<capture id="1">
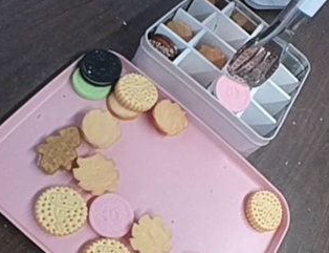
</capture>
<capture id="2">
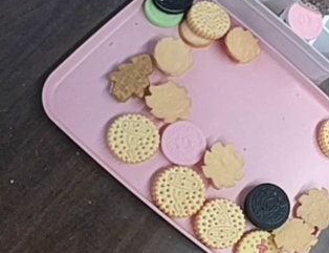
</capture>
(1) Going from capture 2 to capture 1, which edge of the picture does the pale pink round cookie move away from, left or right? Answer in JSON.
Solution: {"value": "right"}
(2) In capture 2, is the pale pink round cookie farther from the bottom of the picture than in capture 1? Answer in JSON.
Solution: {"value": "yes"}
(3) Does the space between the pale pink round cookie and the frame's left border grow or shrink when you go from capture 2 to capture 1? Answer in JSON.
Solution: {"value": "shrink"}
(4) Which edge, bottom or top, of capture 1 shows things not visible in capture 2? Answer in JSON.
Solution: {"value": "top"}
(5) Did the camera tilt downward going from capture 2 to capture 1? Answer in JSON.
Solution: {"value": "no"}
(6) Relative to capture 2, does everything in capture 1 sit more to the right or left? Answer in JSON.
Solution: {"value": "left"}
